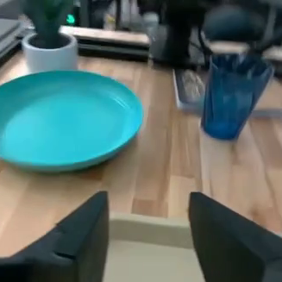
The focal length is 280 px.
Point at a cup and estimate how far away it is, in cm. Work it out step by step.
Location: (232, 95)
Edges: (229, 139), (244, 53)
Apparent size = √((244 − 229)² + (139 − 53)²) = 87 px
Actual size ≈ 13.0 cm
Distance from the camera = focal length × actual size ÷ apparent size = 280 × 13.0 ÷ 87 = 41.8 cm
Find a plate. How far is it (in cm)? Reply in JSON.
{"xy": [58, 120], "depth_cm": 44.4}
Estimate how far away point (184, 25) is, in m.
0.578
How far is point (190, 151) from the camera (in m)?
0.414
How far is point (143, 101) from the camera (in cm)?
50.9
